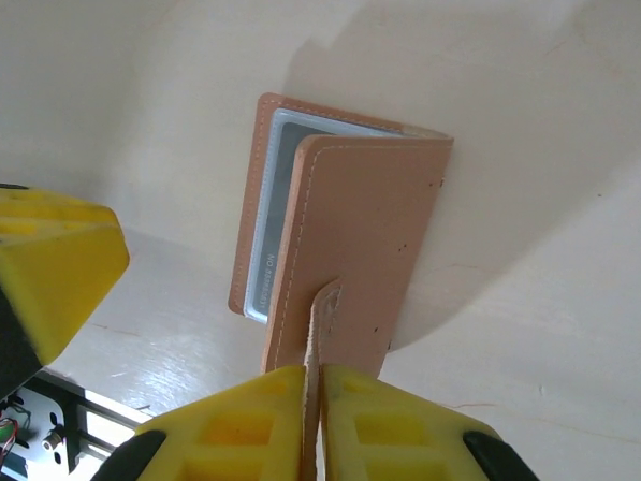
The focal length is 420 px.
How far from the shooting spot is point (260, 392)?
0.077 meters

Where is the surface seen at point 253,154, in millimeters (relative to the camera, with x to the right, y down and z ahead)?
(-29, -38, 184)

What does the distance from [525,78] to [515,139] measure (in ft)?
0.066

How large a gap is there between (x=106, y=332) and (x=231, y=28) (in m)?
0.188

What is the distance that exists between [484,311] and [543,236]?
3.7cm

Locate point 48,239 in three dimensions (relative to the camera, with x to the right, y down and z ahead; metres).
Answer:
(-0.070, 0.000, 0.106)

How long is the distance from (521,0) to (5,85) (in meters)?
0.250

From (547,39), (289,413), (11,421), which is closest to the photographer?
(289,413)

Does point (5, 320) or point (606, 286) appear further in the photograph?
point (606, 286)

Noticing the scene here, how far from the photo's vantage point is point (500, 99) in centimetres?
14.8

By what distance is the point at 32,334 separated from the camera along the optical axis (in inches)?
4.07

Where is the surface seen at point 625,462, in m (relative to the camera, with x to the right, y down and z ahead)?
(0.121, 0.088, 0.171)

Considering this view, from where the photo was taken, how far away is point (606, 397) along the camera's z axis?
16.6cm

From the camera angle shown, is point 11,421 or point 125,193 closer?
point 125,193

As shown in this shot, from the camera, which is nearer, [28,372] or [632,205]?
[28,372]

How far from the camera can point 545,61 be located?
14.0 cm

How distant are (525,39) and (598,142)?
42mm

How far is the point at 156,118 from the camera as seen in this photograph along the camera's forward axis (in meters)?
0.195

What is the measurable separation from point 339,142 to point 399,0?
3.29 inches

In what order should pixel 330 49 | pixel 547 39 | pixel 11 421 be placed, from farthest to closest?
1. pixel 11 421
2. pixel 330 49
3. pixel 547 39

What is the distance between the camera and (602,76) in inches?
5.38

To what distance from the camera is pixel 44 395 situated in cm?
27.8

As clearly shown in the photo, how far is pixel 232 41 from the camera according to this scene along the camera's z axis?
173mm
